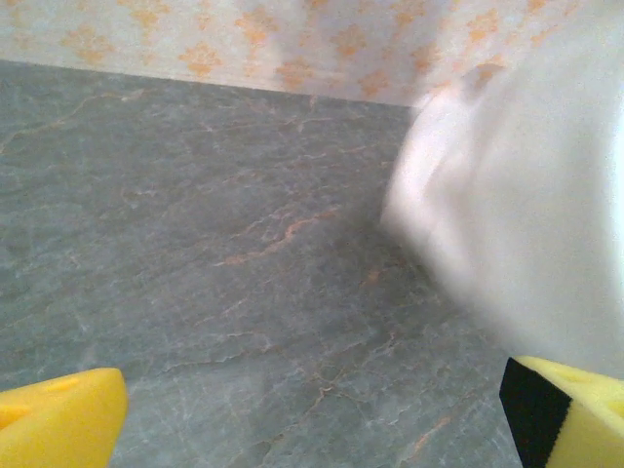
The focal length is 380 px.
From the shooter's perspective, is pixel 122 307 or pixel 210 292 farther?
pixel 210 292

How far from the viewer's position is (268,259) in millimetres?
431

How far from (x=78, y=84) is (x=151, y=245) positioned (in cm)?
26.8

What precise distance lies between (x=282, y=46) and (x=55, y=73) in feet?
1.003

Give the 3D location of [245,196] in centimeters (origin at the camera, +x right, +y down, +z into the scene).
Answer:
(-7.6, -4.7, 47.3)

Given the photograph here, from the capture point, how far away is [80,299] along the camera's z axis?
347 millimetres

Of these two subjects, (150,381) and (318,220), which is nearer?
(150,381)

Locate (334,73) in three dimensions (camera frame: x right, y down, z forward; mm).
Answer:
(45, -261, 618)

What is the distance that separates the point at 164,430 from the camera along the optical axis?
30.9 centimetres

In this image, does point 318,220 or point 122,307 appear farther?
point 318,220

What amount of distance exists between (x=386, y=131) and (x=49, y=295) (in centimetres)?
52.7

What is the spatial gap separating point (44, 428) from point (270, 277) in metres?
0.353

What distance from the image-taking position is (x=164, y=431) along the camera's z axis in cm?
30.9

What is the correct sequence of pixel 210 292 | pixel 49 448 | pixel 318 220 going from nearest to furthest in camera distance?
pixel 49 448 → pixel 210 292 → pixel 318 220

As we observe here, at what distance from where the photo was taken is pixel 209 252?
0.415 metres

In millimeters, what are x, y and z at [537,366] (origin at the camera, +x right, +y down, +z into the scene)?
(51, 29, 85)

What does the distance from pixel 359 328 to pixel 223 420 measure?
0.167 meters

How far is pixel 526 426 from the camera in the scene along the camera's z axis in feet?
0.279

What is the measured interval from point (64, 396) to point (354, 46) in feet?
2.018

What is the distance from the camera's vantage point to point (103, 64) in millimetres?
518

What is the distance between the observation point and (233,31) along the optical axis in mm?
523

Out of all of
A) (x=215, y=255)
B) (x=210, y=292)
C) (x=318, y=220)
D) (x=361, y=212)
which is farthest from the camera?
(x=361, y=212)

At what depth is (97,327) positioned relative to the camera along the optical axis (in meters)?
0.338
